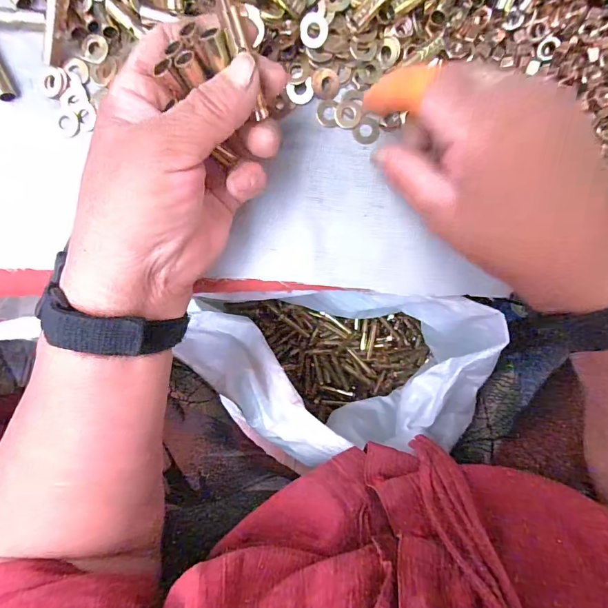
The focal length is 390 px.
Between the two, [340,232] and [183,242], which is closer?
[183,242]

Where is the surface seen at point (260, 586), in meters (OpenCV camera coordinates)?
(-0.023, 0.153, 0.211)

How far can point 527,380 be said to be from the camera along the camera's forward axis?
1.147 feet

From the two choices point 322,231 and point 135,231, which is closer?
point 135,231

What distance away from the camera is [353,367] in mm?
564

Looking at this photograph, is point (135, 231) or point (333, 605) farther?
point (333, 605)

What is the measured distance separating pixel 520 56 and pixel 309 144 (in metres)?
0.137

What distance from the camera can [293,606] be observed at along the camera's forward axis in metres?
0.203

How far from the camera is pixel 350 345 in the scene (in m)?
0.567

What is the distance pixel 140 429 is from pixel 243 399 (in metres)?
0.176

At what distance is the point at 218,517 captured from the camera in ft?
1.065

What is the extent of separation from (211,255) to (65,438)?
12.2cm

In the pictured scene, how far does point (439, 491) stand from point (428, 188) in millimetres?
187

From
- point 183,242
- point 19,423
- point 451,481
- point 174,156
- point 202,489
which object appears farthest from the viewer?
point 202,489

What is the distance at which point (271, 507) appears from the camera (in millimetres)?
277

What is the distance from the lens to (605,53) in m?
0.227

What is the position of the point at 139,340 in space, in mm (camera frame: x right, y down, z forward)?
(-81, 18, 191)

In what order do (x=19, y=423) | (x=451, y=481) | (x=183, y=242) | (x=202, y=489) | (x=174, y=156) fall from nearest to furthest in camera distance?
(x=174, y=156), (x=183, y=242), (x=19, y=423), (x=451, y=481), (x=202, y=489)

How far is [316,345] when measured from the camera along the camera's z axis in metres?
0.573

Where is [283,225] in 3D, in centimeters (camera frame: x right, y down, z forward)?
(-1.3, -5.1, 25.2)

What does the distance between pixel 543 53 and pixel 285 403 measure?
0.323m

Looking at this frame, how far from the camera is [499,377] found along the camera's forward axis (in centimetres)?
38.5

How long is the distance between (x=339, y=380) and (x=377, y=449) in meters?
0.270
